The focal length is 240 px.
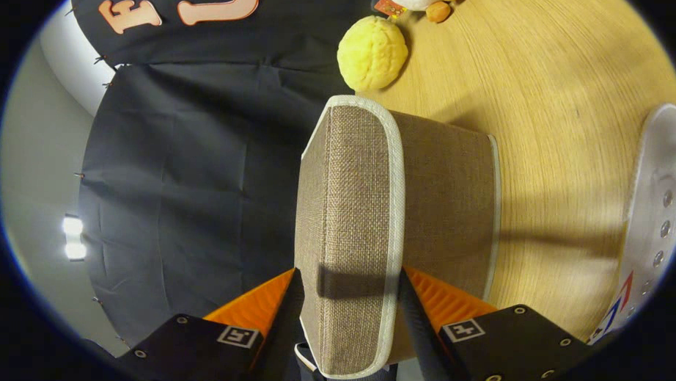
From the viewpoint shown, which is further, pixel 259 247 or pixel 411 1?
pixel 259 247

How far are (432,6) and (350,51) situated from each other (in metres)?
0.178

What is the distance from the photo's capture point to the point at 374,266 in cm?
13.4

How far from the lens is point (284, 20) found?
614 millimetres

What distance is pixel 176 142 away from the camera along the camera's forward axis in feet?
2.733

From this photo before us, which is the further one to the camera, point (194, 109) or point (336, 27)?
point (194, 109)

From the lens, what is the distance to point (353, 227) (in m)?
0.135

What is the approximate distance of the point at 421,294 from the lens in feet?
0.349

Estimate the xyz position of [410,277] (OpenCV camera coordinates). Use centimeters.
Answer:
(4.1, 5.8, 12.6)

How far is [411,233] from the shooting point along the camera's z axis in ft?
0.570

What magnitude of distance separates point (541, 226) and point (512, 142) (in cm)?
10.0

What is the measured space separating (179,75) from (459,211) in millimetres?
1220

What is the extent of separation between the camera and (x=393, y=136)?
13.9 cm

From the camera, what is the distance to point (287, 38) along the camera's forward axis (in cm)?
74.6

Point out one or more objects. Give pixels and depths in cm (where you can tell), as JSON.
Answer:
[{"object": "wooden table", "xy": [550, 81]}, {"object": "white shoe", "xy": [663, 206]}, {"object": "brown fabric box", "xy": [447, 206], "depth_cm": 18.6}, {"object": "yellow ball", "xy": [372, 53], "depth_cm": 35.1}]

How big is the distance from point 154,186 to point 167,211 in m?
0.138

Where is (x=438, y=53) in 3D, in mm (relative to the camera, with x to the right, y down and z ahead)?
(157, -242, 295)

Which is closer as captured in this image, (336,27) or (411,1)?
(411,1)
